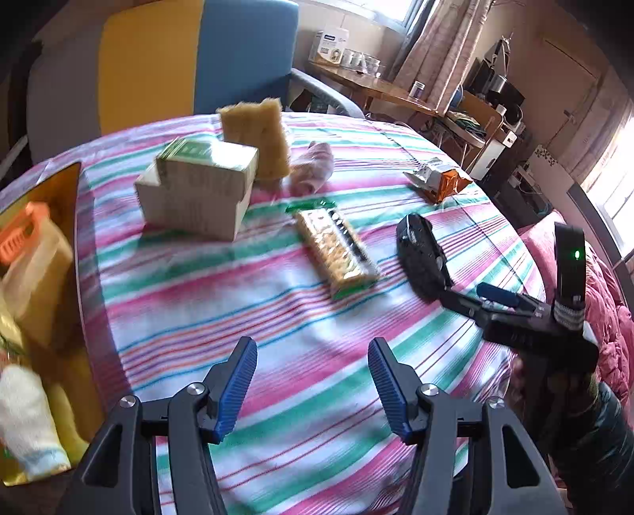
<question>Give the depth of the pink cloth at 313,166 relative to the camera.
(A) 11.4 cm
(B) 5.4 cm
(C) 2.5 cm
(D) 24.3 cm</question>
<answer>D</answer>
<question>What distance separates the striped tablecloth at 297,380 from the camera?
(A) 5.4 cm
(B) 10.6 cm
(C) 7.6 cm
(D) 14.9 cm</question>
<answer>D</answer>
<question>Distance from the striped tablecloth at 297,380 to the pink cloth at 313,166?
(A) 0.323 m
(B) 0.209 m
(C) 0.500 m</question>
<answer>B</answer>
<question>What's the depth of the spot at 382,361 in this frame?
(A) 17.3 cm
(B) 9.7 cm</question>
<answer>B</answer>
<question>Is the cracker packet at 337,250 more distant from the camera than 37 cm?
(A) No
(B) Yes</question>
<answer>A</answer>
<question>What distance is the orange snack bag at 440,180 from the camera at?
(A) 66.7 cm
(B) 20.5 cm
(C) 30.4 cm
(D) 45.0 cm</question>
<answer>C</answer>
